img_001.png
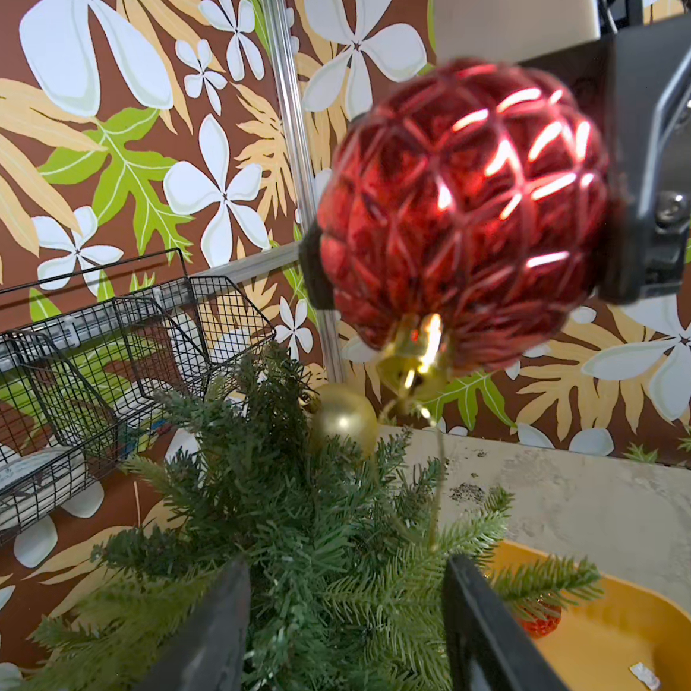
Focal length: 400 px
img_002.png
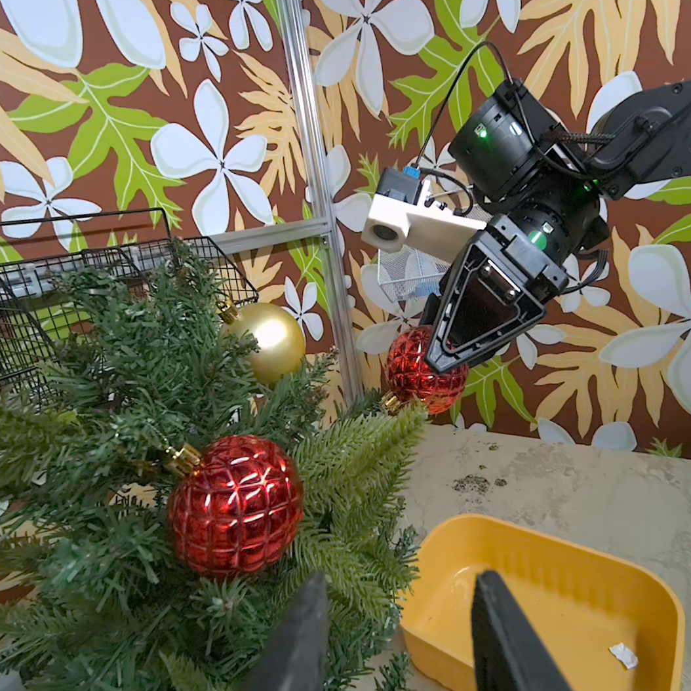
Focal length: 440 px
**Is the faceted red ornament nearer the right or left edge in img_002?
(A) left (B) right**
A

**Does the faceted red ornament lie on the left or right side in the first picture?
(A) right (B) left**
A

